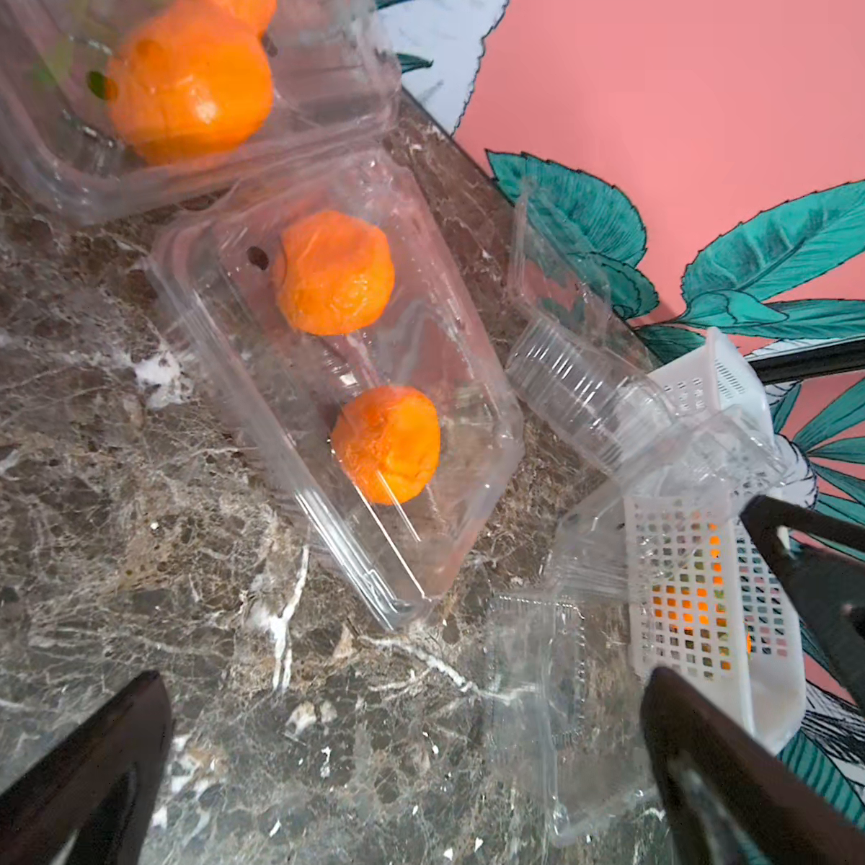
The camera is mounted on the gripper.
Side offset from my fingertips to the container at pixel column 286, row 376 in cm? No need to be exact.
6 to the left
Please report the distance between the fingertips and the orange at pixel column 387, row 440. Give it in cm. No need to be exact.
14
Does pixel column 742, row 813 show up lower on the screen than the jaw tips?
yes
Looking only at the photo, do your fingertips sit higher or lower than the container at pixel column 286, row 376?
lower
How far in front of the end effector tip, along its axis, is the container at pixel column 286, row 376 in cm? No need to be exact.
17
